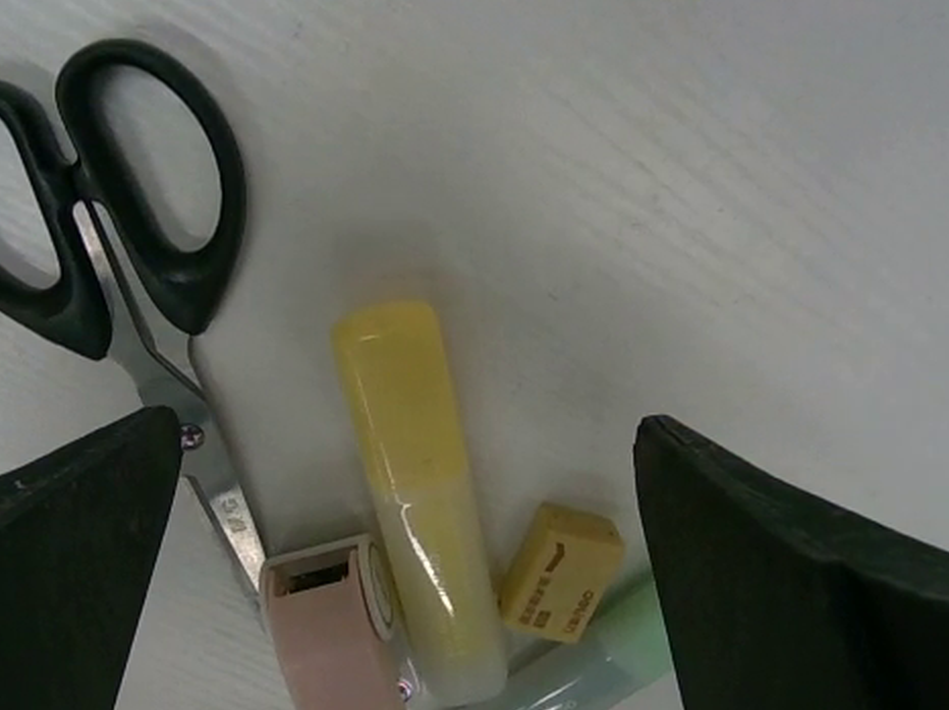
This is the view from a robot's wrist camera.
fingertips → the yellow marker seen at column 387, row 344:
2.4 cm
